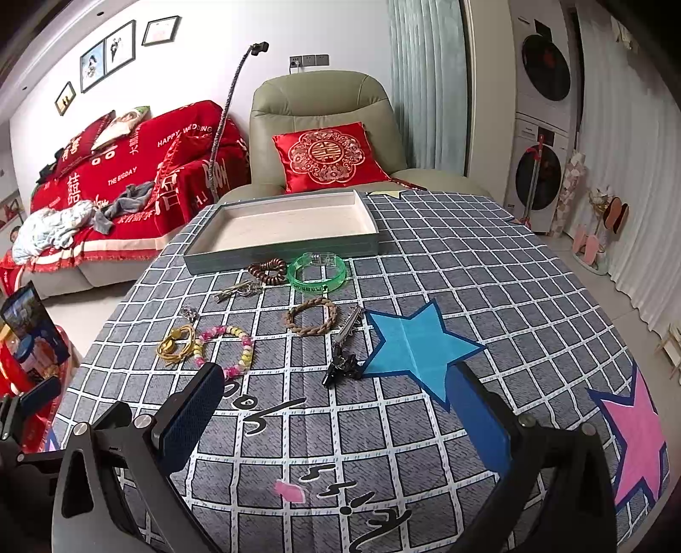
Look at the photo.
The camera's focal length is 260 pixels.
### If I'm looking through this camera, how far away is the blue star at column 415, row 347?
roughly 24.3 cm

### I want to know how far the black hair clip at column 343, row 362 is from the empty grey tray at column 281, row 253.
roughly 19.6 cm

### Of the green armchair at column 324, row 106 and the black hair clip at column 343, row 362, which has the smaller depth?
the black hair clip

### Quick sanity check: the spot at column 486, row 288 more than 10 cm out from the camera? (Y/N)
Y

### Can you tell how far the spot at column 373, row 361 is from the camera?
roughly 23.4 cm

